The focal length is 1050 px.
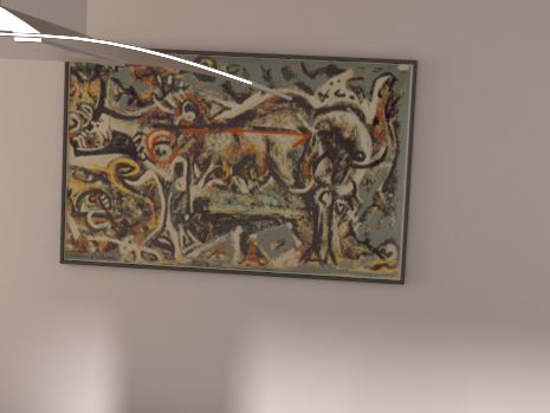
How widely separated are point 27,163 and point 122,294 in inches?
23.4

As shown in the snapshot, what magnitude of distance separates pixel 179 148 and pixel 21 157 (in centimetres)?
60

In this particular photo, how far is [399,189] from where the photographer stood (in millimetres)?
3752

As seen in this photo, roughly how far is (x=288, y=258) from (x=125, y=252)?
60 cm

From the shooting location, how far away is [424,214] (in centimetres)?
376

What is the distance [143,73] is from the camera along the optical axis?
3850 millimetres

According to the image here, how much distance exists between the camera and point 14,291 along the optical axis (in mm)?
3975

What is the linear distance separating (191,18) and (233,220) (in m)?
0.74

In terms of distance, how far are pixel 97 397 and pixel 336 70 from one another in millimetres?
1508

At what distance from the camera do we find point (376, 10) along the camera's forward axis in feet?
12.3

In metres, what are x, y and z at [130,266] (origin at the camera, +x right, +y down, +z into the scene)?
(-0.53, 0.22, 3.89)

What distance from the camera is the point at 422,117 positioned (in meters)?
3.74

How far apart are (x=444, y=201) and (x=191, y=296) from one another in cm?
99

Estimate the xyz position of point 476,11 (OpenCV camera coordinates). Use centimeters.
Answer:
(71, -69, 370)

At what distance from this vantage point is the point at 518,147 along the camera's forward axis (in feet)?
12.2

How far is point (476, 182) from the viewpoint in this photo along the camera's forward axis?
3729mm

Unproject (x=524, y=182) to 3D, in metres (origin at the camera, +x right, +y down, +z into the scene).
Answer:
(0.89, -0.08, 3.71)

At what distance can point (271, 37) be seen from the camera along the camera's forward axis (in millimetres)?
3796
